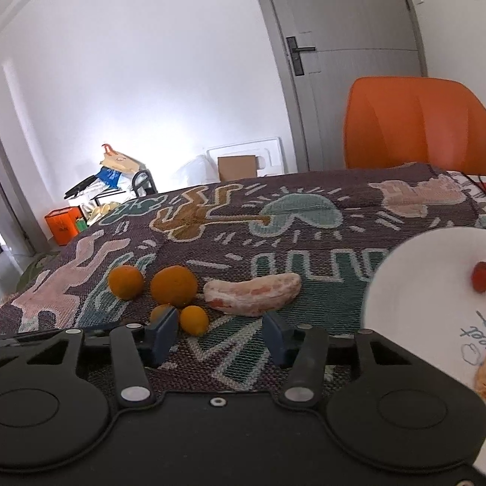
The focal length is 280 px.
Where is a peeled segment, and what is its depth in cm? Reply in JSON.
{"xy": [252, 297], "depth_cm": 21.6}
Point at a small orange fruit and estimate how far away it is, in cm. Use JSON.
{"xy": [126, 280], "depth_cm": 27.0}
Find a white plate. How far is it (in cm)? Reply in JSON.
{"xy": [421, 299], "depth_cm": 16.2}
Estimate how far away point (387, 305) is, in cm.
15.4
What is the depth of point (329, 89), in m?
1.265
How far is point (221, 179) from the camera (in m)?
1.696
